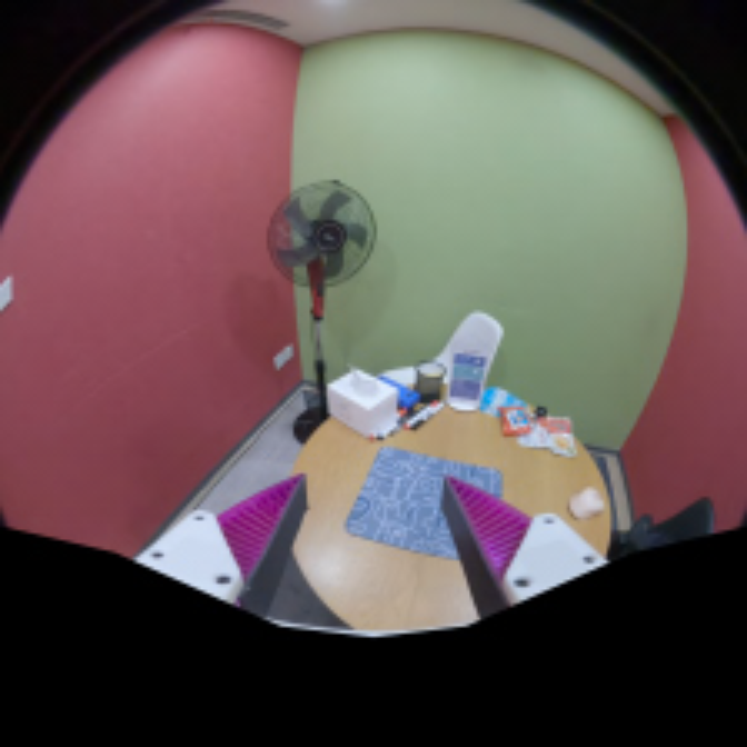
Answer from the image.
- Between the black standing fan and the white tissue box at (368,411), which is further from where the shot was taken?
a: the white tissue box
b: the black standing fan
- b: the black standing fan
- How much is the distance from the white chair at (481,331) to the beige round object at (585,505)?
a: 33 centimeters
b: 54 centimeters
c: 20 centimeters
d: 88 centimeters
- d: 88 centimeters
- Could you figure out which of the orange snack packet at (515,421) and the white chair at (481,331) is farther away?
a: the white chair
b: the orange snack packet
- a: the white chair
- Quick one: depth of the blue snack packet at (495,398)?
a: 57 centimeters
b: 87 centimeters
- b: 87 centimeters
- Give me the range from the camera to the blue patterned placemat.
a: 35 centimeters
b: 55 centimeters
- b: 55 centimeters
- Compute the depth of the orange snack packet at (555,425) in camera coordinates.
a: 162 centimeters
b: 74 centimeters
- b: 74 centimeters
